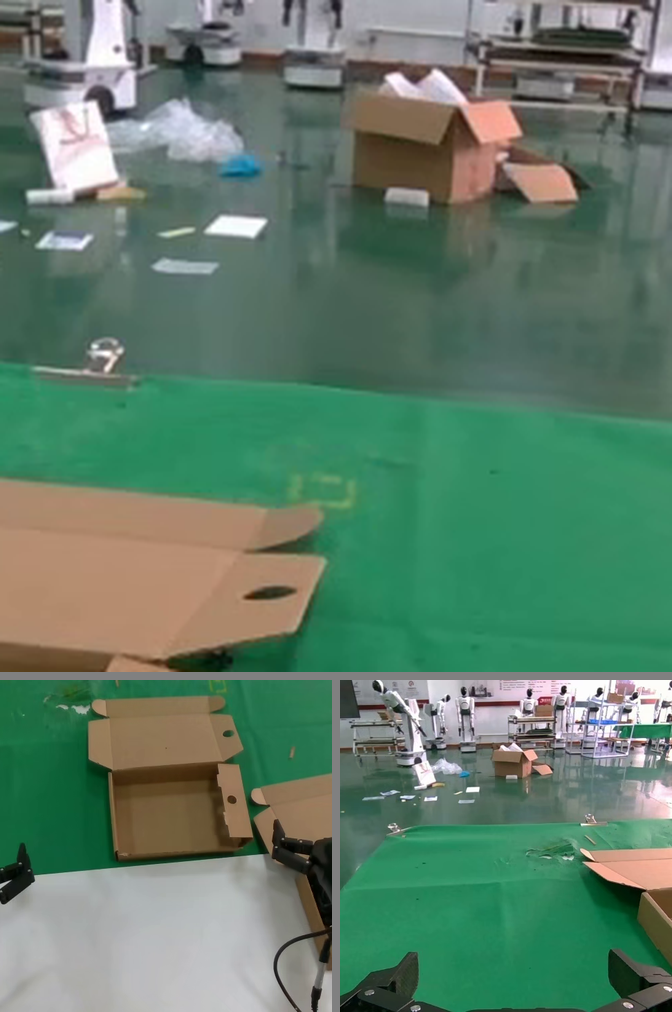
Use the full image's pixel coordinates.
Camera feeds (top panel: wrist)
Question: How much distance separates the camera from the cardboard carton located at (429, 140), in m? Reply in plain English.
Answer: The camera is 4.03 m from the cardboard carton located at (429, 140).

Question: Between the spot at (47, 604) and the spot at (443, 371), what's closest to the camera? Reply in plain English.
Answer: It looks like the spot at (47, 604) is nearer.

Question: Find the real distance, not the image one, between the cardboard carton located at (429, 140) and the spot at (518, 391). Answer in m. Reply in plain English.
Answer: About 1.66 m, straight-line.

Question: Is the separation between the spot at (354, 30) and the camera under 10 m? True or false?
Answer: true

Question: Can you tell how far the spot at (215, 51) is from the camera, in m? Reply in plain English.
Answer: About 6.01 m from the camera.

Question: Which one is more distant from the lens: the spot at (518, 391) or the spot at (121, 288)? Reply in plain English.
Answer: My answer is the spot at (121, 288).

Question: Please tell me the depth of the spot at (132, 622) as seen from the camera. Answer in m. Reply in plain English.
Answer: I'd say 0.44 m.

